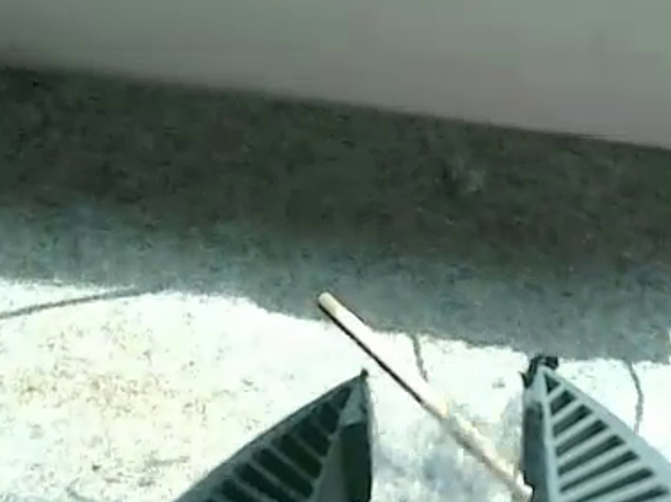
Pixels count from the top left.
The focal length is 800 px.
Now determine: point [105, 270] or point [609, 109], which is farther from the camera?
point [609, 109]

Point [54, 231] is how far from the camera, in cm? Number only.
32.6

Tell me how far into the scene point [119, 470] sits, measured from the camera. (Unit: cm) Number only.
26.9

What depth would a depth sensor at the camera report for point [453, 293], in cm? Number only.
34.7

Depth of point [586, 59] from the viewer, in cm? Number only.
38.8

Estimate the distance between the camera and point [41, 149]. (Unit: cm) Number only.
35.3

Estimate the real-world distance between point [41, 149] and point [119, 470]. (Unit: cm) Number only.
15.1

